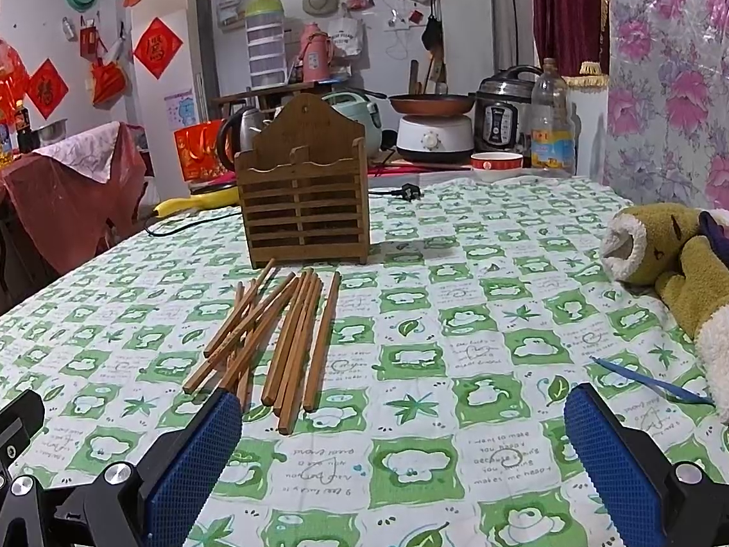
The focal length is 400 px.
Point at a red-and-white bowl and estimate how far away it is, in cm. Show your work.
Location: (494, 164)
Endpoints: (471, 166), (522, 166)
Span in the image = 522 - 471 = 51 px
Actual span ≈ 11.4 cm
Distance = focal length * actual span / span in the image = 400 * 11.4 / 51 = 89.4 cm
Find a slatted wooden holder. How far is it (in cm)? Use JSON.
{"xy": [301, 181], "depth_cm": 41.5}
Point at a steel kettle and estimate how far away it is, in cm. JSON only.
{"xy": [237, 132], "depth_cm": 116.0}
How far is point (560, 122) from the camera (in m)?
0.84
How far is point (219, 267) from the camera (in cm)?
45.6
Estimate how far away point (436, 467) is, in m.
0.18
